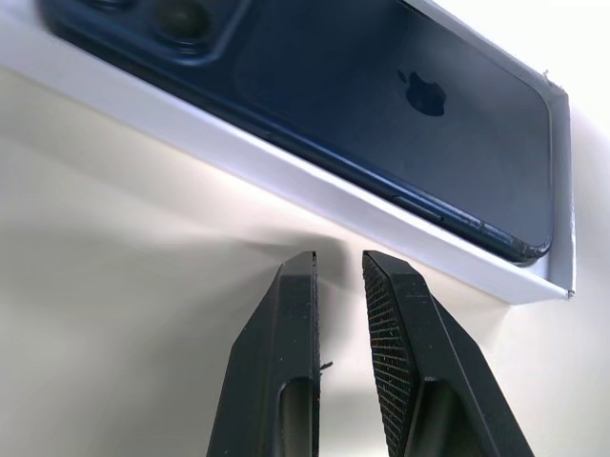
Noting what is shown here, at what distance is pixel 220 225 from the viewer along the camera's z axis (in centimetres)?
10.0

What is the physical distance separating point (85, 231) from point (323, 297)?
0.202 ft

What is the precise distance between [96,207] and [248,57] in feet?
0.174

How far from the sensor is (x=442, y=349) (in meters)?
0.062

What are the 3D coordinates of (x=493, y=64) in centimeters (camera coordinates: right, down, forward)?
(7.0, -6.2, 13.9)

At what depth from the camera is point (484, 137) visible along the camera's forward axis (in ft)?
0.396

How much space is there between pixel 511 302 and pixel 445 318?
0.070 metres

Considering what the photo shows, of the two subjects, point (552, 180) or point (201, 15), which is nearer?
point (201, 15)

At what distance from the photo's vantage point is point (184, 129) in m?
0.093

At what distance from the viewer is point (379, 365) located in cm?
7.7

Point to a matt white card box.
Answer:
(315,190)

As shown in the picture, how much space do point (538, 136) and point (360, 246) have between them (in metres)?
0.080

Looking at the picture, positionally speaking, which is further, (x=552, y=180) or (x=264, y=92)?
(x=552, y=180)

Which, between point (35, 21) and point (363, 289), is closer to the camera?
point (35, 21)

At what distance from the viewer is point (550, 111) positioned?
0.479ft

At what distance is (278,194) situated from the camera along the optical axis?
10.8cm

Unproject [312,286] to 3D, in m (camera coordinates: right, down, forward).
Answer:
(0.001, 0.011, 0.073)

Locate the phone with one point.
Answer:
(381,114)

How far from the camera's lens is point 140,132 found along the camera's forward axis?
10.0cm
